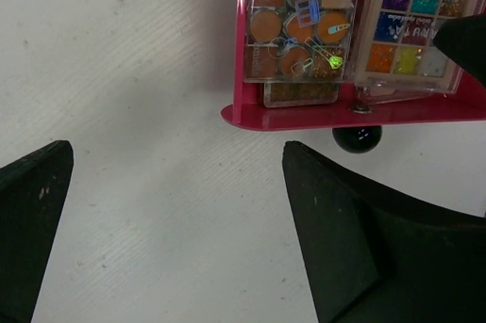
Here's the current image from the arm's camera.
[INFO] the square palette located at 409,2 lateral offset from jaws: Right by 5.4 in.
[INFO] camera depth of the square palette located at 409,2: 8.6 in.
